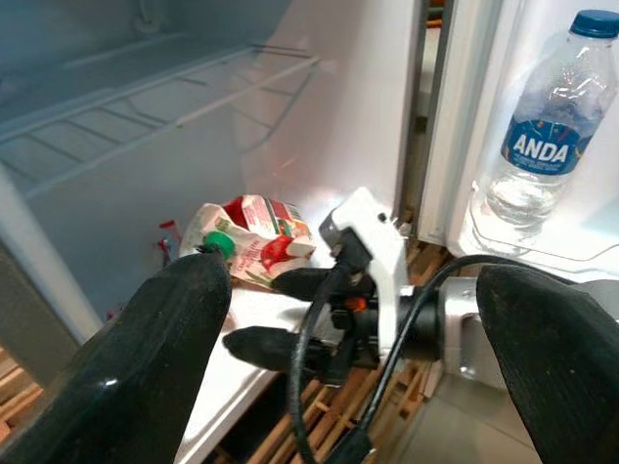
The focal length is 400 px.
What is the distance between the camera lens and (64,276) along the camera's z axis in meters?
0.177

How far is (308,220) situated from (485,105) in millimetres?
242

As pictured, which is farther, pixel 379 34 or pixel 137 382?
pixel 379 34

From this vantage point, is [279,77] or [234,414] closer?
[234,414]

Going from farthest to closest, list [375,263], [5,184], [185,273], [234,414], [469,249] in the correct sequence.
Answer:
1. [469,249]
2. [234,414]
3. [375,263]
4. [5,184]
5. [185,273]

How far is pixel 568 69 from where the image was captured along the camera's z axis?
1.018 feet

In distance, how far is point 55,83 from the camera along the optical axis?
1.300 feet

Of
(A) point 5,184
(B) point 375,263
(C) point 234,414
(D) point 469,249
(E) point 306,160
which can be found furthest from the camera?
(E) point 306,160

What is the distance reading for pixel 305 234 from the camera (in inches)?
15.56

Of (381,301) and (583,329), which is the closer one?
(583,329)

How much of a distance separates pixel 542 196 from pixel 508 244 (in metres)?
0.060

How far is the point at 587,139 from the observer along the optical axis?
323mm

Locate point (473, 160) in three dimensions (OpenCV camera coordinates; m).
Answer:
(0.154, -0.067, 0.368)

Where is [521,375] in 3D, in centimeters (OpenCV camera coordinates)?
(4.3, 2.9, 8.0)

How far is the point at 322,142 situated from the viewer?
0.516 m

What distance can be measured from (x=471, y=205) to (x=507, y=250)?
59 mm

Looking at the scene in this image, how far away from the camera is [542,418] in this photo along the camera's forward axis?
0.072 m

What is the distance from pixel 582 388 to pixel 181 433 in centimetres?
7.0

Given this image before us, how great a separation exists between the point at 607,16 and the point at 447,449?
909mm

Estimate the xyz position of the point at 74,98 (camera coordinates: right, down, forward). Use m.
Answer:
(-0.219, -0.125, 0.370)

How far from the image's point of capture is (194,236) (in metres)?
0.368

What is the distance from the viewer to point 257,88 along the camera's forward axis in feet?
1.650

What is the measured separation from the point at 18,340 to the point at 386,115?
39.2 cm
